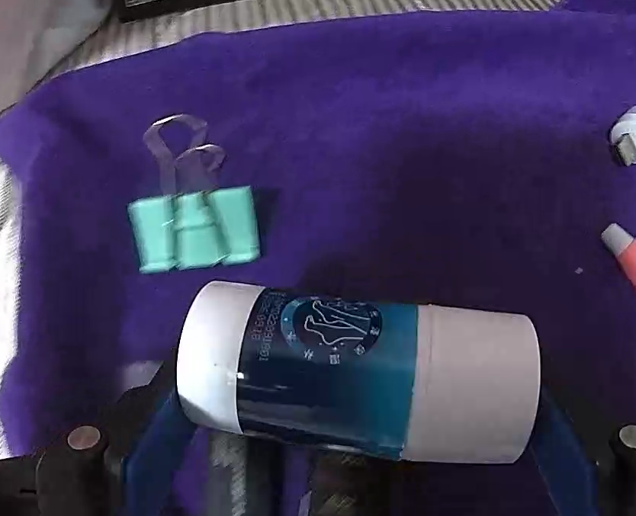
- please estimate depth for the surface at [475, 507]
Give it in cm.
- 13.1 centimetres.
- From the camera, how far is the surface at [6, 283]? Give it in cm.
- 17.0 centimetres.
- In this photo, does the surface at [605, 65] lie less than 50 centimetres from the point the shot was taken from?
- Yes.
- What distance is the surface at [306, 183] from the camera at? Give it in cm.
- 18.1 centimetres.
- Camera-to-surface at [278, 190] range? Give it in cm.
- 17.9 centimetres.
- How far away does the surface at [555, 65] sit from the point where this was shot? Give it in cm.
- 19.8 centimetres.
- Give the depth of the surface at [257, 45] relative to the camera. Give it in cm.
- 17.3 centimetres.
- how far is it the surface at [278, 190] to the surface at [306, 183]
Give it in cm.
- 1.1 centimetres.
